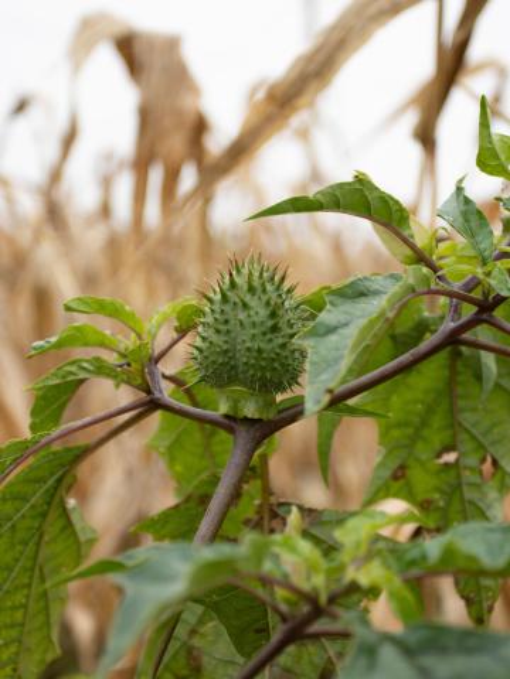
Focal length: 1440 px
From the lens, the spiny seed pod is about 21 inches away.
Weighing the point at x=51, y=538 against the broad green leaf at x=160, y=586 for camera distance, the nearer is the broad green leaf at x=160, y=586.
distance from the spiny seed pod at x=250, y=338 to the broad green leaf at x=160, y=586 is roughly 7 inches
